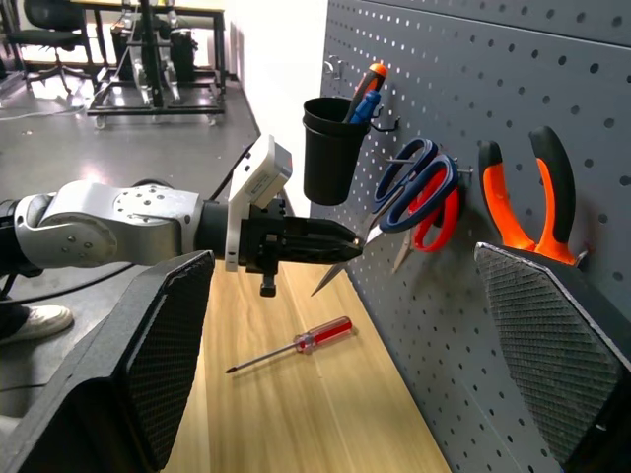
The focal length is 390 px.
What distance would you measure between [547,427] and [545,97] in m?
0.247

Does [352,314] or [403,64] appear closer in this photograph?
[403,64]

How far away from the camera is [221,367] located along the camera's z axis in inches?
18.38

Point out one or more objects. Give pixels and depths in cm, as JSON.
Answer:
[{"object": "slim red-handled screwdriver", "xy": [295, 345], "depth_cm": 49.4}]

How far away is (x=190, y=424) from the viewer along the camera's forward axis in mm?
404

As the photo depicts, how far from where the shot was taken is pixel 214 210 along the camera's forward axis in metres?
0.333

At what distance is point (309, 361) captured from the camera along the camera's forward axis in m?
0.480

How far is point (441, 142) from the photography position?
1.207 ft

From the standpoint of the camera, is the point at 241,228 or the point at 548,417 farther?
the point at 241,228

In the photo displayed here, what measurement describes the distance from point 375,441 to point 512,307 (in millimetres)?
368

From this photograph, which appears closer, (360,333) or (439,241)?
(439,241)

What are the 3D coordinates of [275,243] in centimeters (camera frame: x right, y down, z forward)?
(-3.0, 0.7, 32.8)

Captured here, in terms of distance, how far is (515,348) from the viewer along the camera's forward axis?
0.288 ft

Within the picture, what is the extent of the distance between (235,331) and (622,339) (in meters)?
0.490

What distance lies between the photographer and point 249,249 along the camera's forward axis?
32.5 cm

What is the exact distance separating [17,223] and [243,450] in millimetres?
292

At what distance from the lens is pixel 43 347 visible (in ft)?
4.237

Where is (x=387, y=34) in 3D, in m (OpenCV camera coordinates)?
(0.089, -0.231, 0.441)
